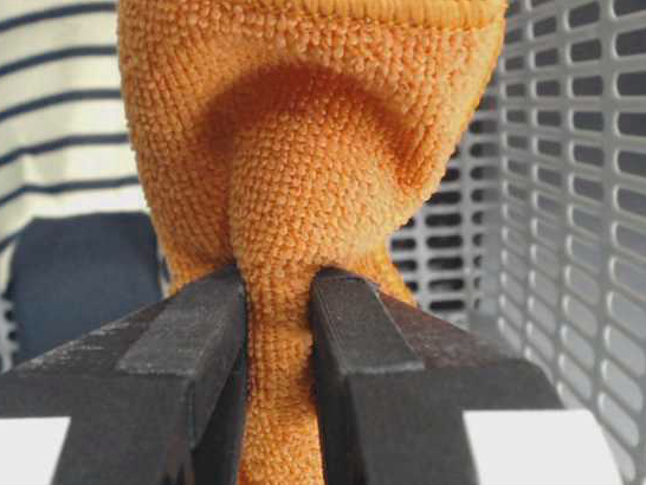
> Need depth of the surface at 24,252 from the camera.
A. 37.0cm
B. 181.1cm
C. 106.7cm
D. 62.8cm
A
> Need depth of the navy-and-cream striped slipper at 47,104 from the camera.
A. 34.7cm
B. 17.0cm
A
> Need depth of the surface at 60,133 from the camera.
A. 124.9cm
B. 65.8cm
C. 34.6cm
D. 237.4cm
C
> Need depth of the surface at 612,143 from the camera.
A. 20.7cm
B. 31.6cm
B
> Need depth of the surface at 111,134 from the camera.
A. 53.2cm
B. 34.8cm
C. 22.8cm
B
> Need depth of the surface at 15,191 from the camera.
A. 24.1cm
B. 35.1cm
B
